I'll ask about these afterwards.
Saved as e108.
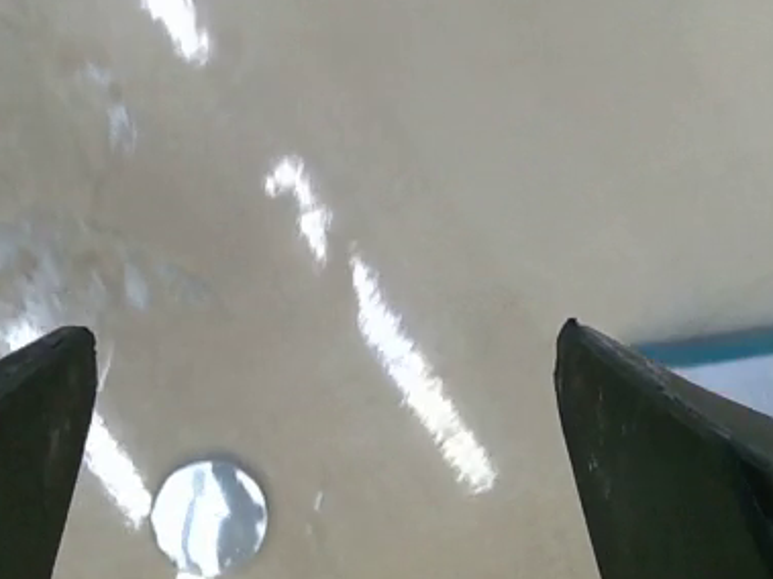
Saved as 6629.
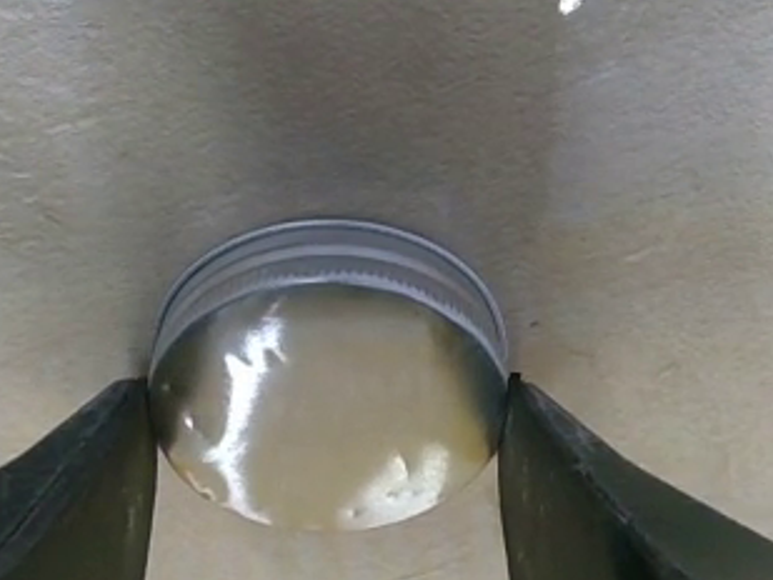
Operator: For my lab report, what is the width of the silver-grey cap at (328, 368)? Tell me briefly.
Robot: For the silver-grey cap at (328, 368), the width is 2.0 in.
